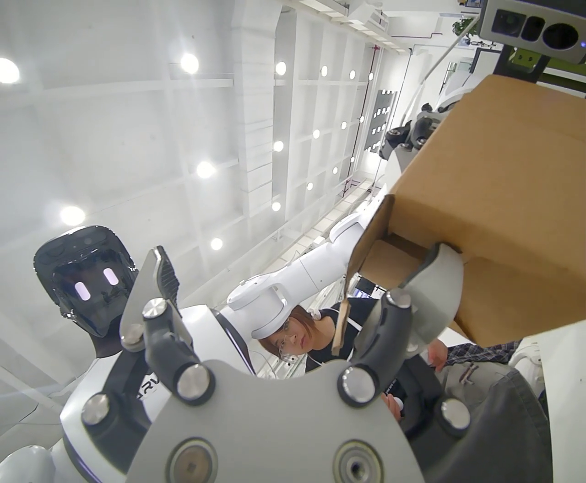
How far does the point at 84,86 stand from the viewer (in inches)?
103.39

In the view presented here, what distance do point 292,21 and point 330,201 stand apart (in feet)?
15.785

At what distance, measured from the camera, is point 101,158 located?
3.066 meters

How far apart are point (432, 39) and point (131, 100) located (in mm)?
6478

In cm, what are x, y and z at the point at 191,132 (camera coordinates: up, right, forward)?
(179.4, -155.6, 378.6)

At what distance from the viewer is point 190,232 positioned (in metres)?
4.406

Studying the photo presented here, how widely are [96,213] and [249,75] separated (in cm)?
341.9

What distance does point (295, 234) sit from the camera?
669.3cm

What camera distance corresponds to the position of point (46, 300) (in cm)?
298.2

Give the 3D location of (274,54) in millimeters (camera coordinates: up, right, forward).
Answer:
(3426, -116, 3976)

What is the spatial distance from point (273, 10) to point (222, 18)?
91.0 centimetres

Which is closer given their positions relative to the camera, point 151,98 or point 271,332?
point 271,332

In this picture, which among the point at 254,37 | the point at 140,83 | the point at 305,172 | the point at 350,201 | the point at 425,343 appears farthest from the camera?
the point at 350,201

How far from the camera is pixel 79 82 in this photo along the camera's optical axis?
8.510 ft

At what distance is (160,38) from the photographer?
297.8 centimetres

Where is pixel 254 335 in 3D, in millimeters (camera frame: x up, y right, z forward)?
(-221, -59, 480)

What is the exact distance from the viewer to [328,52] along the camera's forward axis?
4833 millimetres

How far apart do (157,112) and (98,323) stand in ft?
12.866

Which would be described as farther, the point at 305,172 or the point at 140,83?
the point at 305,172

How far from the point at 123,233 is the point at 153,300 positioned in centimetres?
432.9

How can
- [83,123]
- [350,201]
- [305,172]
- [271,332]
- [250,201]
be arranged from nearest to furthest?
[271,332], [83,123], [250,201], [305,172], [350,201]

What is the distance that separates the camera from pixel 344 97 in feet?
19.229

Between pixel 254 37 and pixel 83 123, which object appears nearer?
pixel 83 123
